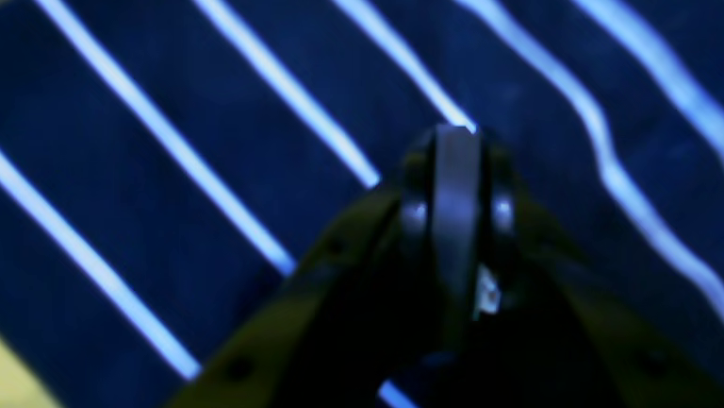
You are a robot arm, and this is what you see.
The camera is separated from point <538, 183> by 15.1 cm.
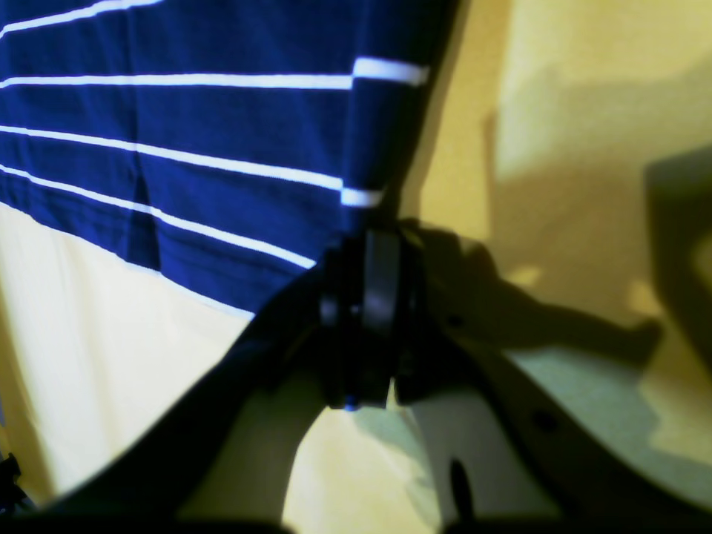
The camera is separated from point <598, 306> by 9.3 cm.
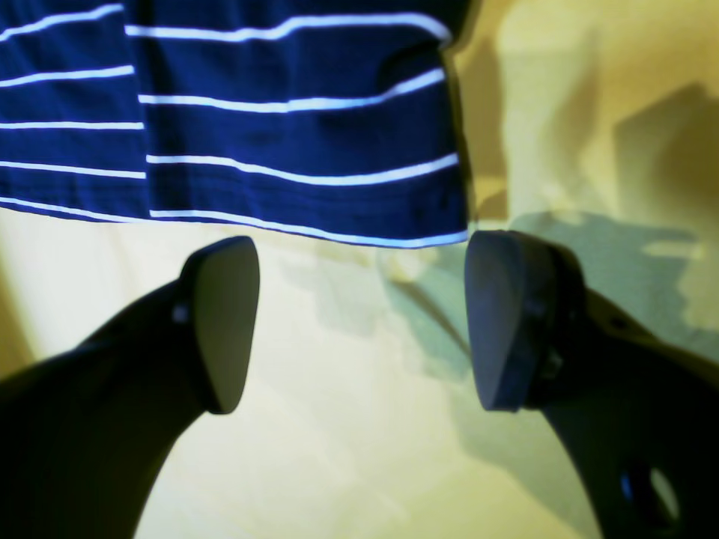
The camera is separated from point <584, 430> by 7.4 cm.
